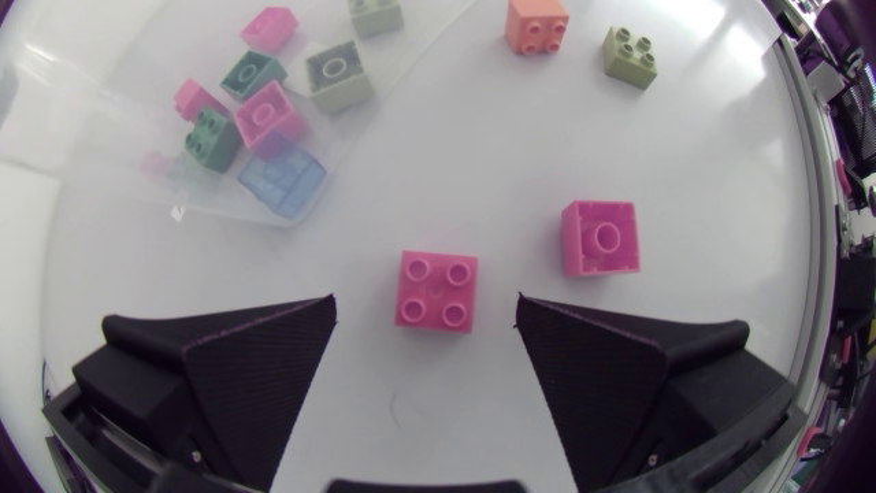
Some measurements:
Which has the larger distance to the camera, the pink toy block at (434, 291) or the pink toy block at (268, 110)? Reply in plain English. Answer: The pink toy block at (268, 110) sits farther back.
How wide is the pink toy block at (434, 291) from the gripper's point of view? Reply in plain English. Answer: Something like 3.0 cm.
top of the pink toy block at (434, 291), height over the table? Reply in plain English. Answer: Its top is 2.2 cm up.
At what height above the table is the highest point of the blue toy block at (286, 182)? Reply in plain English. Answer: Its top is 2.7 cm up.
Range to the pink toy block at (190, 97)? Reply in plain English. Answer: Its depth is about 14.4 cm.
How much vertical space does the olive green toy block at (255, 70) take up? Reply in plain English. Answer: It stands 2.5 cm high.
